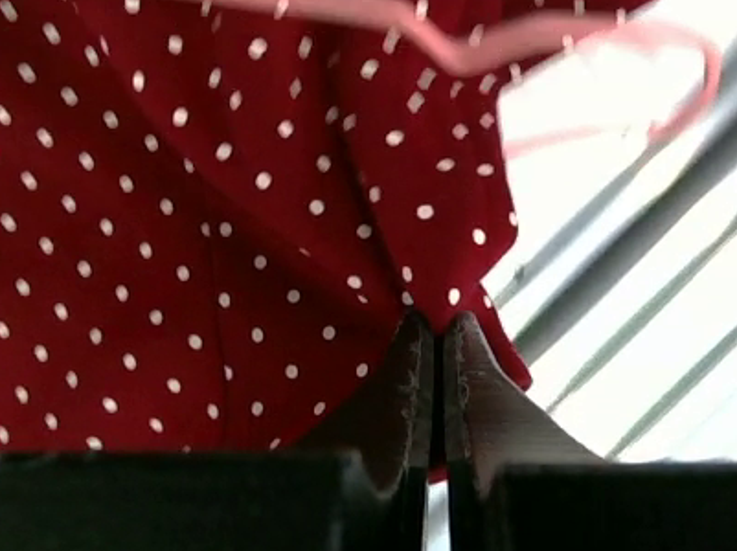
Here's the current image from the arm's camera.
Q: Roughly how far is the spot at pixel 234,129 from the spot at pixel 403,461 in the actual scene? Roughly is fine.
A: Approx. 14 centimeters.
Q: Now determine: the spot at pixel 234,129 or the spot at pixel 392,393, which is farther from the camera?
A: The spot at pixel 234,129.
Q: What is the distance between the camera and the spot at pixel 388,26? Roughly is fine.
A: Approx. 20 centimeters.
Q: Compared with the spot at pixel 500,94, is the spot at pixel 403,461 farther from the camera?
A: No.
